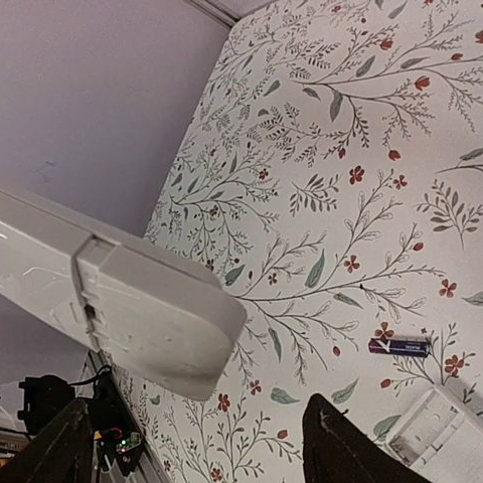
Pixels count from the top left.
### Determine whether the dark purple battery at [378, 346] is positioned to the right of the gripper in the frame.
Yes

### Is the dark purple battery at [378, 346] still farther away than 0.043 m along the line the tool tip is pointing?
Yes

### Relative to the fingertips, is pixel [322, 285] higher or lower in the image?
Higher

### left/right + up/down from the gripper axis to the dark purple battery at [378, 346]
Right 0.126 m / down 0.065 m

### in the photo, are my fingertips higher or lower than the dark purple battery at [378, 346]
Lower

